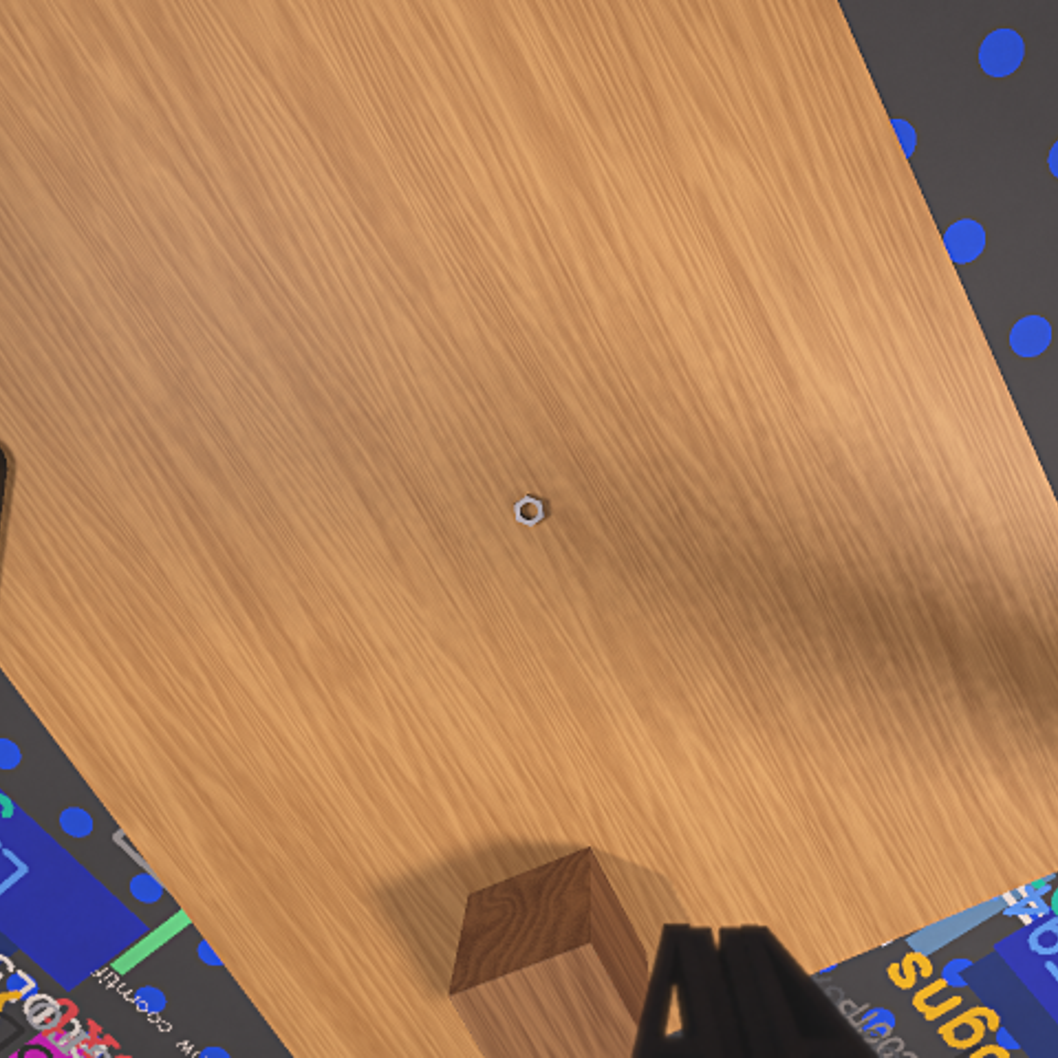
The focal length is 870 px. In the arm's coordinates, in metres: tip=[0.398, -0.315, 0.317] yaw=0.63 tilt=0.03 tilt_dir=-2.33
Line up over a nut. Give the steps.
Nut: at (530, 519)
Spot straight below the gripper: (627, 505)
Offset right in the image ≈ -0.034 m
Offset up in the image ≈ -0.004 m
Image right, in the arm's axes = (cos(yaw), sin(yaw)) = (cos(0.63), sin(0.63)) = (0.808, 0.589)
Image up, in the arm's axes = (-sin(yaw), cos(yaw)) = (-0.589, 0.808)
Move = offset right × image right + offset up × image up = -0.034 × (0.808, 0.589) + (-0.004) × (-0.589, 0.808) = (-0.025, -0.023) m
Target = tip + move = (0.398, -0.315) + (-0.025, -0.023) = (0.373, -0.338) m
Distance to move = √((-0.025)² + (-0.023)²) = 0.034 m
Lined up to begin with (within 0.02 m)? 0.034 ≥ 0.02, so no
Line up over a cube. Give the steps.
Cube: at (549, 966)
Spot straight below the gripper: (627, 505)
Offset right in the image ≈ -0.023 m
Offset up in the image ≈ -0.148 m
Image right, in the arm's axes = (cos(yaw), sin(yaw)) = (cos(0.63), sin(0.63)) = (0.808, 0.589)
Image up, in the arm's axes = (-sin(yaw), cos(yaw)) = (-0.589, 0.808)
Move = offset right × image right + offset up × image up = -0.023 × (0.808, 0.589) + (-0.148) × (-0.589, 0.808) = (0.069, -0.133) m
Target = tip + move = (0.398, -0.315) + (0.069, -0.133) = (0.467, -0.448) m
Distance to move = √(0.069² + (-0.133)²) = 0.150 m
Lined up to begin with (within 0.02 m)? 0.150 ≥ 0.02, so no
